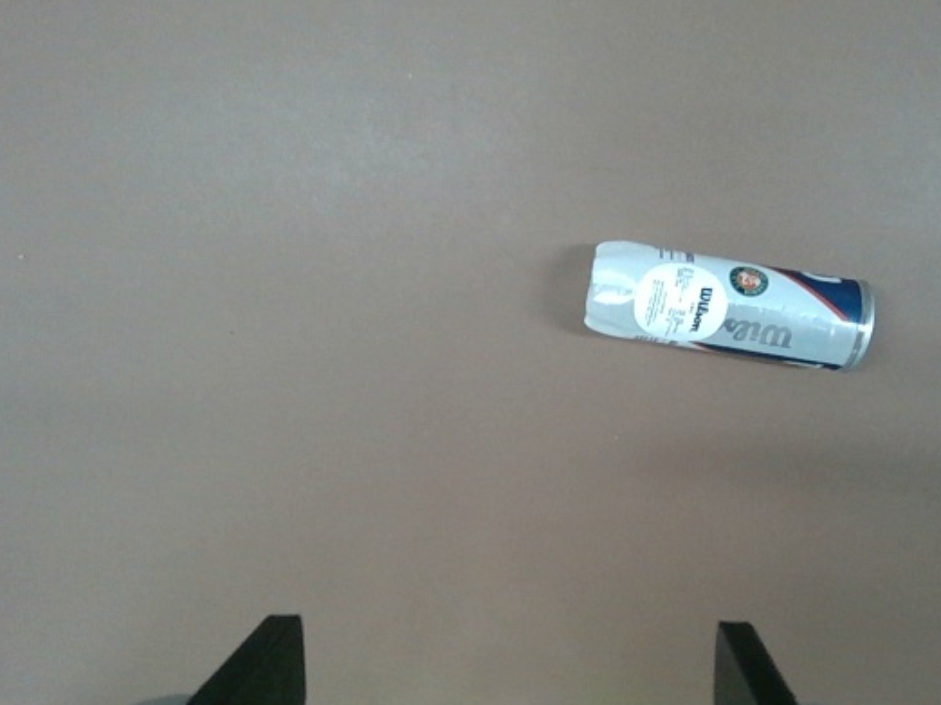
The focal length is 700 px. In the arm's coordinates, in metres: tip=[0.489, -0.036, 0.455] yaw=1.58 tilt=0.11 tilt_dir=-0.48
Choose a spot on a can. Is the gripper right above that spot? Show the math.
Can: pixel (655, 294)
Going straight down, the gripper lands at: (571, 368)
Error right in the image: about 0.067 m
Error up in the image: about 0.067 m
Image right, in the arm's axes = (cos(yaw), sin(yaw)) = (cos(1.58), sin(1.58)) = (-0.009, 1.000)
Image up, in the arm's axes = (-sin(yaw), cos(yaw)) = (-1.000, -0.009)
Move = error right * image right + error up * image up = 0.067 * (-0.009, 1.000) + 0.067 * (-1.000, -0.009) = (-0.068, 0.066) m
Target = tip + move = (0.489, -0.036) + (-0.068, 0.066) = (0.421, 0.030) m
Length of the move = sqrt((-0.068)^2 + 0.066^2) = 0.095 m
Lined up (within 0.02 m)? 0.095 >= 0.02, so no
